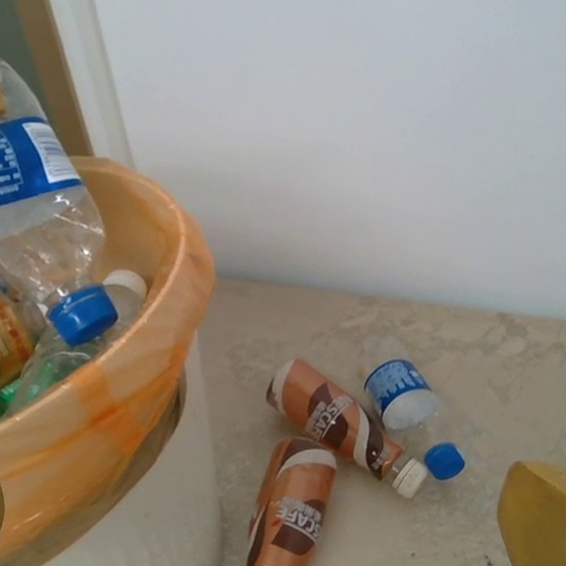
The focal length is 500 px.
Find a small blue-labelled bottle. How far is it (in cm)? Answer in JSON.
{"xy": [403, 390], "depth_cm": 47.6}
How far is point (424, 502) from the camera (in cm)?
44.5
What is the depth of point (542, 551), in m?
0.081
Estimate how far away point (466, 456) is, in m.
0.478
